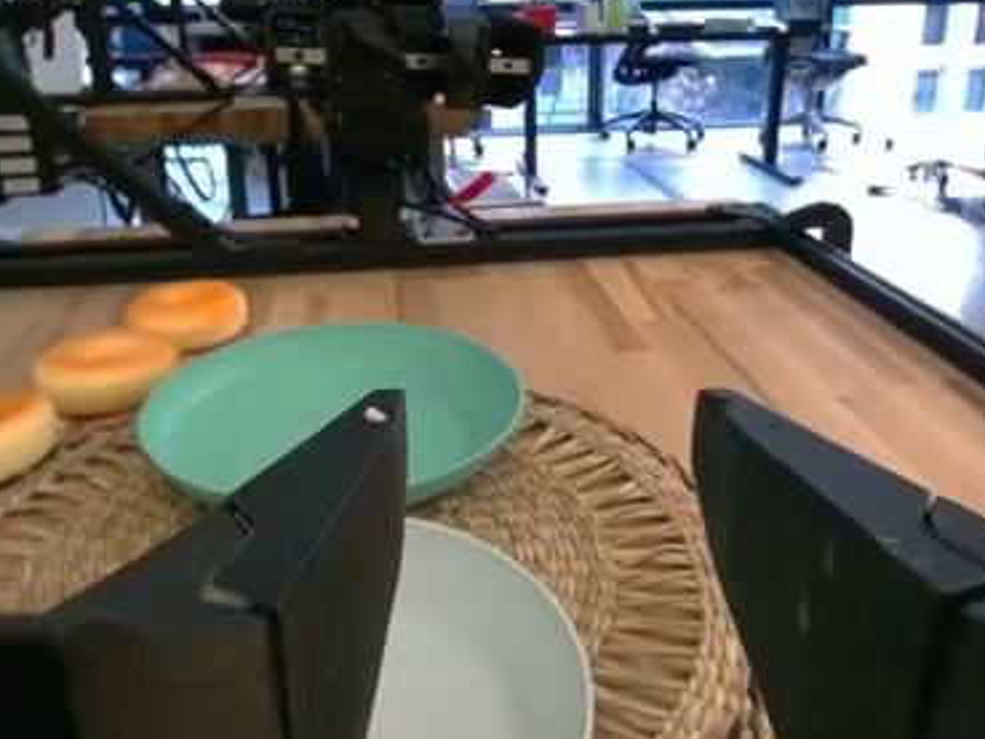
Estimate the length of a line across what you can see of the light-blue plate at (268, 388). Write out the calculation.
Physical size ≈ 19.8 cm
Opposite edges: (145, 406), (519, 416)
Size in the image = sqrt((519 - 145)^2 + (416 - 406)^2) = 374 px
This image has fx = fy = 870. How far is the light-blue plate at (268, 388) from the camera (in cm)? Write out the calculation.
Depth = focal length * physical size / size in the image = 870 * 19.8 / 374 = 46.1 cm
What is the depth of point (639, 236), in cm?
78.8
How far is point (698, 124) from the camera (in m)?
4.408
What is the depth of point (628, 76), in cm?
432.7
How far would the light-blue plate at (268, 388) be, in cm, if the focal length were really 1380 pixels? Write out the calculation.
Depth = focal length * physical size / size in the image = 1380 * 19.8 / 374 = 73.1 cm
